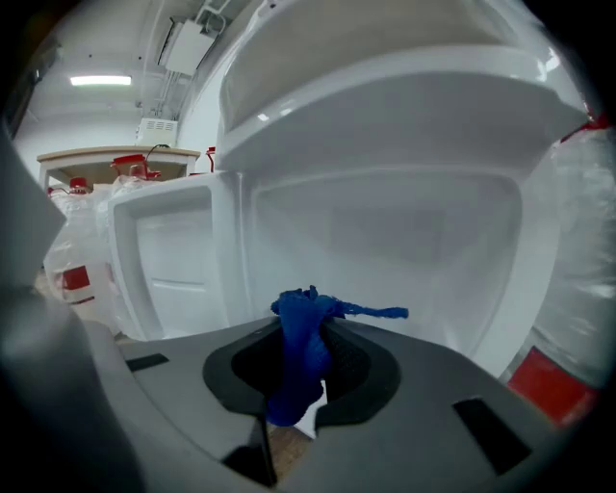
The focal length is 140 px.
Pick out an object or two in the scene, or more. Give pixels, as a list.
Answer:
- open water dispenser cabinet (385, 236)

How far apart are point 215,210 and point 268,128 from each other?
4.98 inches

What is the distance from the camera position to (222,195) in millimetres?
161

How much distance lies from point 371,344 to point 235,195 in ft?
0.643

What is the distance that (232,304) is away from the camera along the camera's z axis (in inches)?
7.49

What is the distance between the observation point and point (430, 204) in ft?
0.590

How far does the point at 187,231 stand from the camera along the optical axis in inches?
7.53

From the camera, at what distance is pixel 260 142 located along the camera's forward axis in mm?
100

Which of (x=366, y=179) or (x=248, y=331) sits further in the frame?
(x=366, y=179)

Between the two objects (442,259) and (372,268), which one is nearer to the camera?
(442,259)

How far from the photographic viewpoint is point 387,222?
0.229 m

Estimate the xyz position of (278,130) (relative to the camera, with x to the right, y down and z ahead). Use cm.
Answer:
(-2.0, -7.9, 8.4)

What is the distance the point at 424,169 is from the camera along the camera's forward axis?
16.8 cm

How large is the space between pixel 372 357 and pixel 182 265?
0.282m

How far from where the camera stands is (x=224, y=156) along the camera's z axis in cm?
11.8

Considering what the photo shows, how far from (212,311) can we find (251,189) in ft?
0.703

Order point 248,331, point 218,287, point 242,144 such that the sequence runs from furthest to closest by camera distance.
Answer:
1. point 218,287
2. point 242,144
3. point 248,331

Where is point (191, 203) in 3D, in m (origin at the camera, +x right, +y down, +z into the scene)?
(-0.175, -0.062, 0.179)
